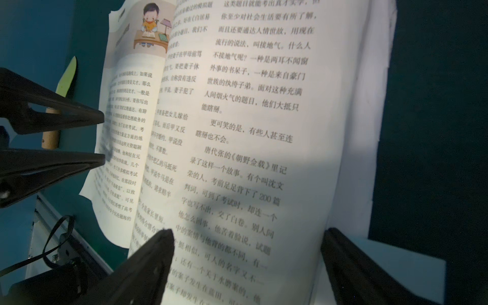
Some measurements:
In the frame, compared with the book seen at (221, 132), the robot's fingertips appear lower.
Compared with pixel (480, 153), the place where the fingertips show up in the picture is lower.
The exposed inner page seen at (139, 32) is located 8.5 in from the end effector's fingertips.
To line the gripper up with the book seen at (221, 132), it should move 0.6 in left and 1.8 in up.
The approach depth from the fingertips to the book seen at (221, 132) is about 1.7 in.
